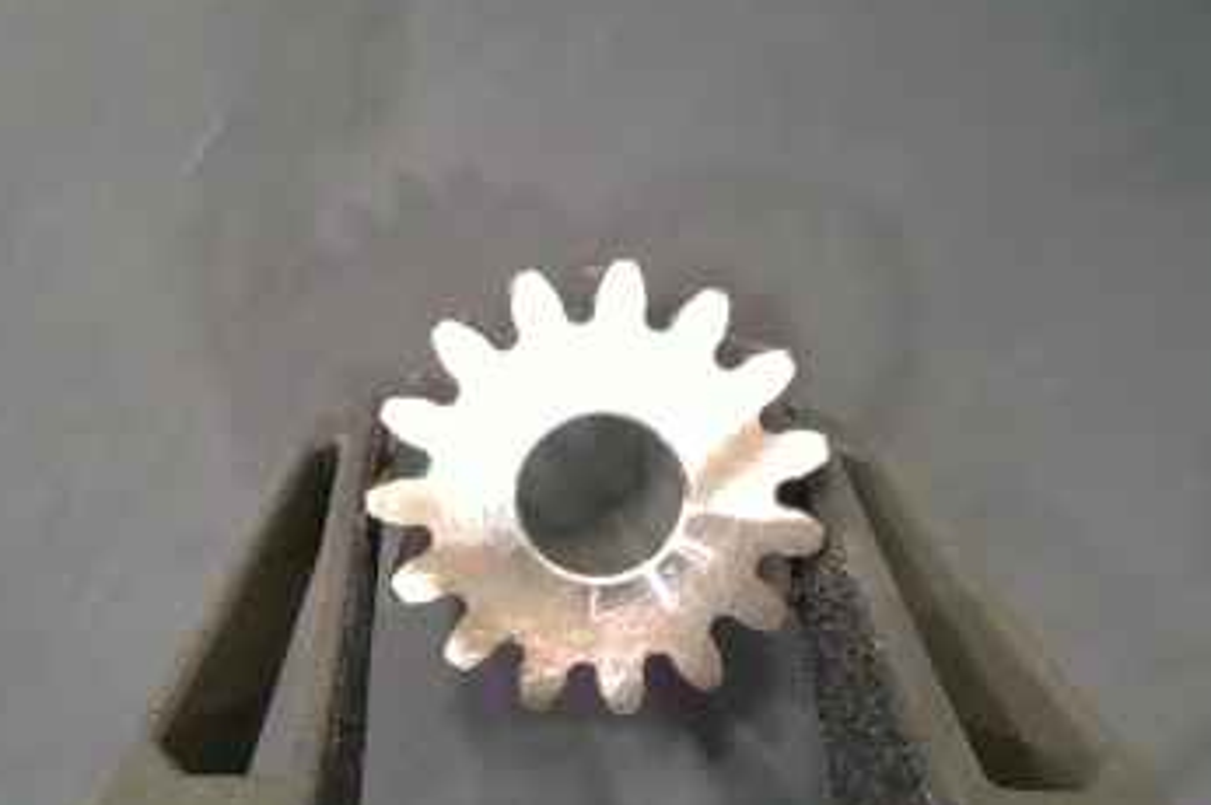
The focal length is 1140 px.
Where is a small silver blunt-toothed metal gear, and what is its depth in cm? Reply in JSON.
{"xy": [666, 439], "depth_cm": 10.2}
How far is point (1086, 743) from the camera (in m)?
0.079
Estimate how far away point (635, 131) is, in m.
0.157
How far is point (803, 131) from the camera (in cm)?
15.6
